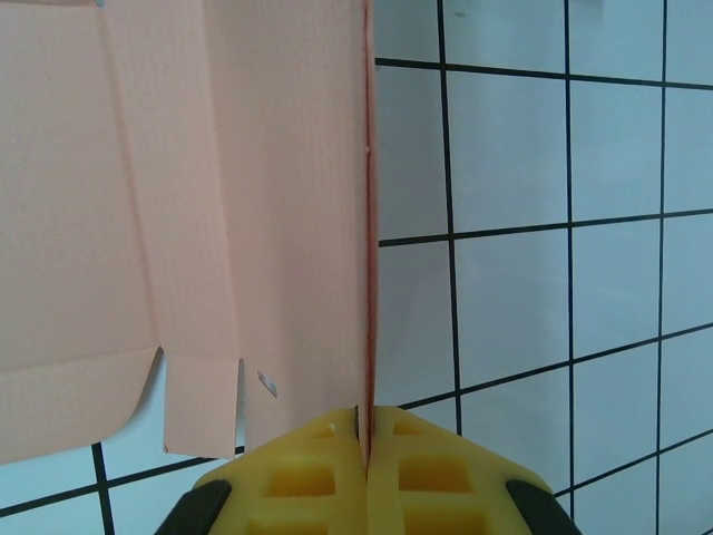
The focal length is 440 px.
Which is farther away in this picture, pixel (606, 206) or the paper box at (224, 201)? pixel (606, 206)
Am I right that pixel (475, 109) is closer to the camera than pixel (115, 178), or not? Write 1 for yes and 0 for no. 0
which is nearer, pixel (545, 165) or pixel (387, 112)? pixel (387, 112)
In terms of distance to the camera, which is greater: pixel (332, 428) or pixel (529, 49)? pixel (529, 49)
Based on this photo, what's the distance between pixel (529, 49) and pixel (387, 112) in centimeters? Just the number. 11.4
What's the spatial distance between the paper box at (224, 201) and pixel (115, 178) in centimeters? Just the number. 4.5
